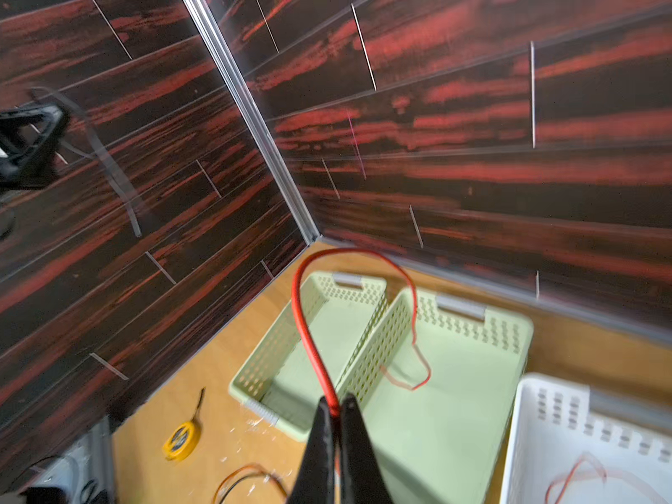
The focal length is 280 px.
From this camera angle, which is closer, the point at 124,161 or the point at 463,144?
the point at 463,144

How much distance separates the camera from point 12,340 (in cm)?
58.2

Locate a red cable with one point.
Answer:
(299, 317)

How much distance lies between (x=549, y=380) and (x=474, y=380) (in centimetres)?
12.6

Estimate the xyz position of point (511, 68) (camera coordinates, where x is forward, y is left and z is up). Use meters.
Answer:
(0.330, -0.207, 0.203)

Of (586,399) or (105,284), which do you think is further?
(105,284)

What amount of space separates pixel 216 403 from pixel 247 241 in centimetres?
43.3

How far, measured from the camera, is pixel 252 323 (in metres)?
0.764

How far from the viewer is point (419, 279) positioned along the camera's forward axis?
64.5 cm

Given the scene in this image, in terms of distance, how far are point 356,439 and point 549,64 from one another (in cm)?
40.2

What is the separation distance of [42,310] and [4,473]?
342 mm

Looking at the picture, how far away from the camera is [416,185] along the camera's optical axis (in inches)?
21.39

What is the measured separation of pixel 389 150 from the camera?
0.533 m

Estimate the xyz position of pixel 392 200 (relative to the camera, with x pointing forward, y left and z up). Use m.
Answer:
(0.617, -0.125, 0.106)

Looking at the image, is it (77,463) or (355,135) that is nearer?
(355,135)

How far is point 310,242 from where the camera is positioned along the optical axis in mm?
1014

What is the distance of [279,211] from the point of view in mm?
935

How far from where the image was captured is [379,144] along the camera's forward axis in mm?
540
